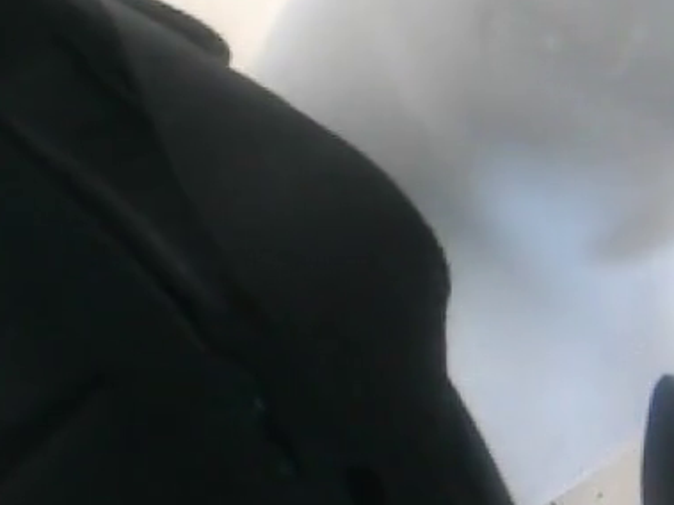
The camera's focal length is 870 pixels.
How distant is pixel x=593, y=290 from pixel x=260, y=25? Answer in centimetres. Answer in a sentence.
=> As the crow flies, pixel x=260, y=25 to pixel x=593, y=290 is 13.7 centimetres.
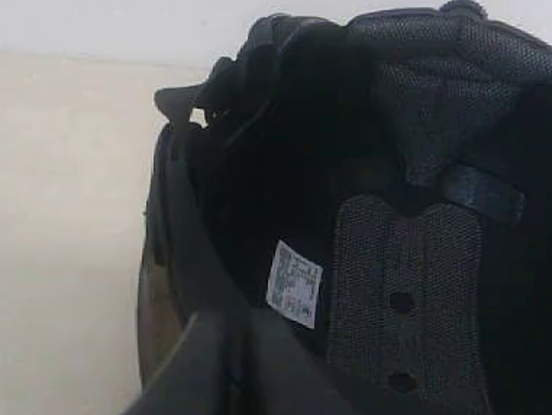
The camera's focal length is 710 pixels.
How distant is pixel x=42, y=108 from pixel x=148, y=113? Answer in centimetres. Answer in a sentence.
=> As the crow flies, pixel x=148, y=113 to pixel x=42, y=108 is 8.5 centimetres.
